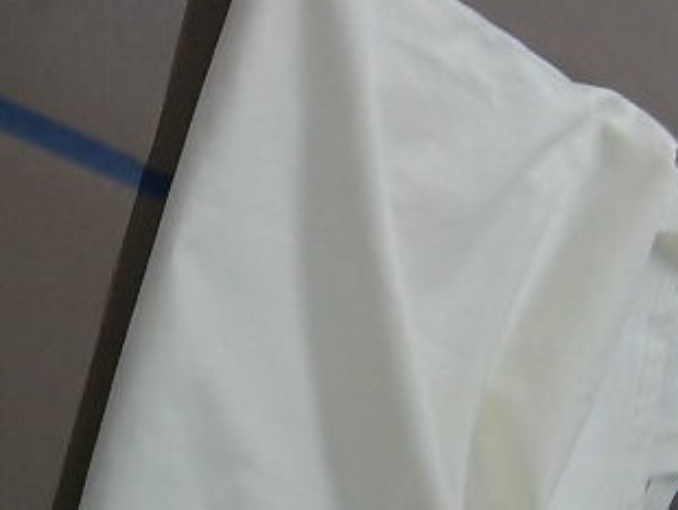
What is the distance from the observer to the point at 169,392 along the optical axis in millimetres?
328

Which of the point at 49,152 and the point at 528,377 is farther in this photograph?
the point at 528,377

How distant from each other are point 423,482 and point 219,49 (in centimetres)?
18.4

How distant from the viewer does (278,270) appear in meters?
0.357

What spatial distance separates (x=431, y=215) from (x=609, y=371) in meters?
0.136

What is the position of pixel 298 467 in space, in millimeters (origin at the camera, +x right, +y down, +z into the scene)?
(-14, 75, 361)

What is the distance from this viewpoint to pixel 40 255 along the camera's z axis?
0.305 meters

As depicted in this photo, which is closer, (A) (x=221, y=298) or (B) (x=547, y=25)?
(A) (x=221, y=298)

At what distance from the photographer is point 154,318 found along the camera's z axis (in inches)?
12.88

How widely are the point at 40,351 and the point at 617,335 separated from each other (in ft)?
0.934

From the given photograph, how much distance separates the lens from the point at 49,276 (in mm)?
307

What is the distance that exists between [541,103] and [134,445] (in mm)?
242

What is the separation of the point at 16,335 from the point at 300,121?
125mm

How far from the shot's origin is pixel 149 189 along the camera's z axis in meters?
0.329

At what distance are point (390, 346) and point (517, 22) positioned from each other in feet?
0.518

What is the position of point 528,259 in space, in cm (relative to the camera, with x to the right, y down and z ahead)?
(8.2, 0.2, 44.6)

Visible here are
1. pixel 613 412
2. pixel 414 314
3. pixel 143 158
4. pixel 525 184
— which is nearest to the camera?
pixel 143 158

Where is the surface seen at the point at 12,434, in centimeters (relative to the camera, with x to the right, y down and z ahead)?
(-9.8, 5.4, 30.1)

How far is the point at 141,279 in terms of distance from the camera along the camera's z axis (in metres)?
0.328

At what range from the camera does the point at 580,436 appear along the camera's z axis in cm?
47.2

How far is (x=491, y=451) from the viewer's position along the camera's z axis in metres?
0.432

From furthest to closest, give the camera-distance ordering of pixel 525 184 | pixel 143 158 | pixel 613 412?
pixel 613 412, pixel 525 184, pixel 143 158

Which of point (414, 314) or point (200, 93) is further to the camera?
point (414, 314)
